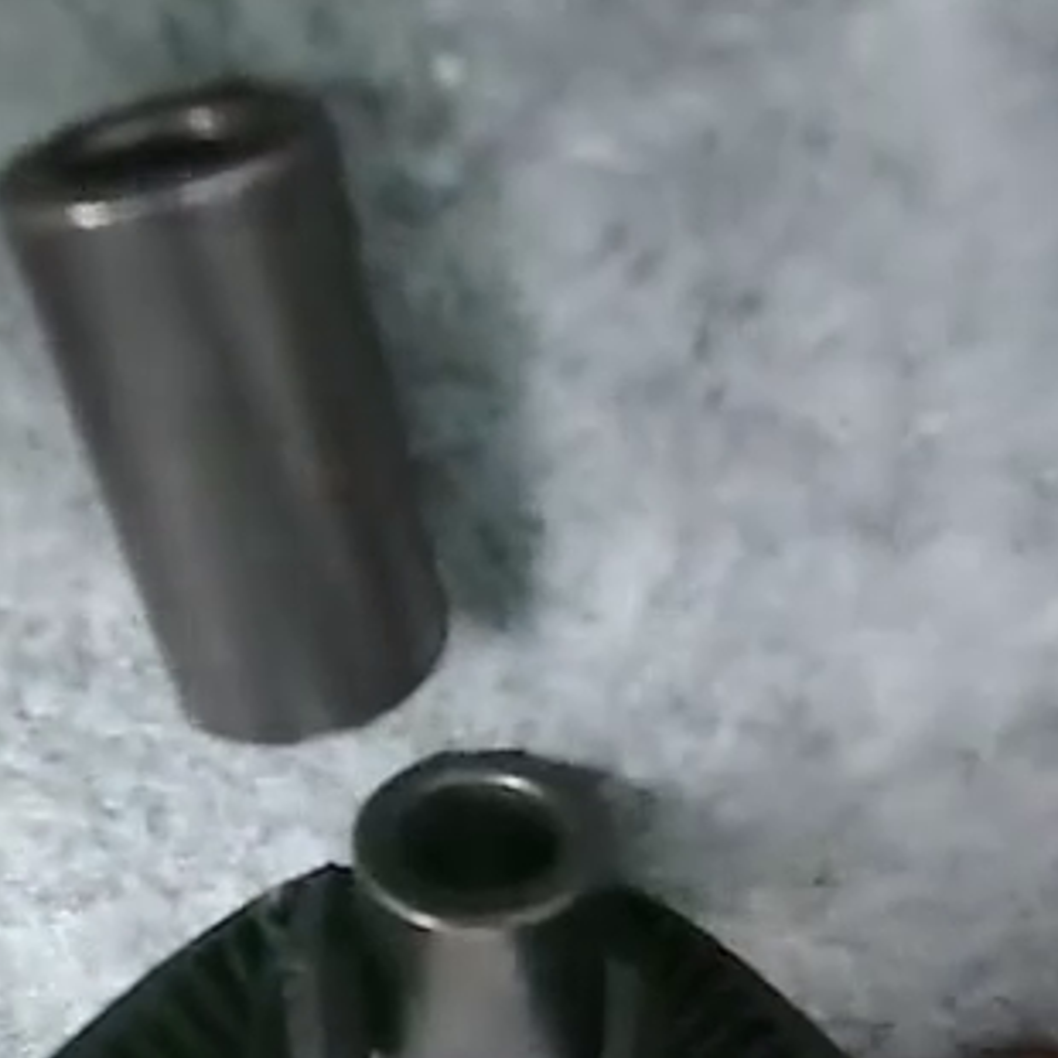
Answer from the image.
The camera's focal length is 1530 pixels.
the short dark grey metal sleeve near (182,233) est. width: 0.017 metres
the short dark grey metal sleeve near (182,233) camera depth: 0.074 metres
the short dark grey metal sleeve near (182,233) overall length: 0.036 metres
